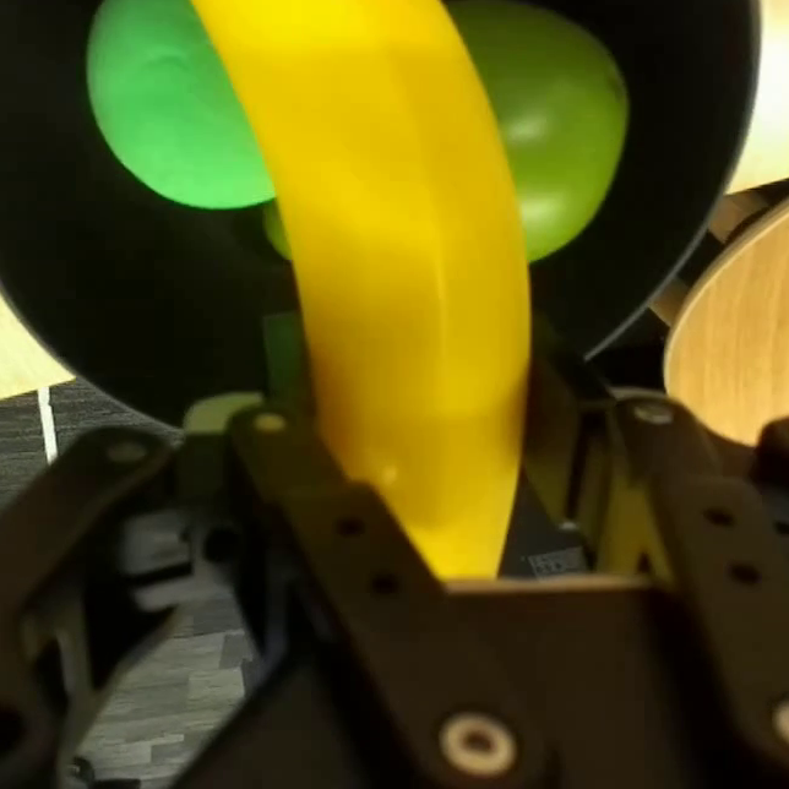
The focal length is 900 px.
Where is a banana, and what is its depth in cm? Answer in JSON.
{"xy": [395, 153], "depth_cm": 13.3}
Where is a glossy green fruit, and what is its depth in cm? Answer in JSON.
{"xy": [554, 120], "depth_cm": 22.7}
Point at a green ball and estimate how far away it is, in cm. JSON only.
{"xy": [174, 91], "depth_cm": 21.3}
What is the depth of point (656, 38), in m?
0.226
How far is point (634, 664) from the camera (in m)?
0.085
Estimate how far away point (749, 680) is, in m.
0.075
